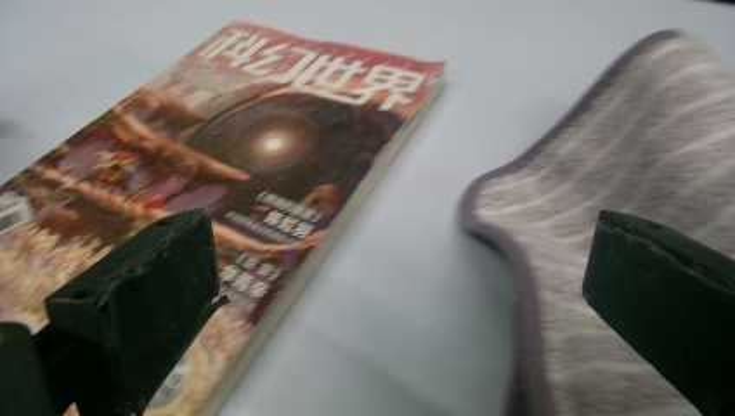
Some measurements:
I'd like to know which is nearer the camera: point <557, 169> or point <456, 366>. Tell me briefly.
The closer one is point <456, 366>.
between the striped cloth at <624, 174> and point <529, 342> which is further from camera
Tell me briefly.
The striped cloth at <624, 174>, by depth.
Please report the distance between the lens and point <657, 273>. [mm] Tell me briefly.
Looks like 60 mm.
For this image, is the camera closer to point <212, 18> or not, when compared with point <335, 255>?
no
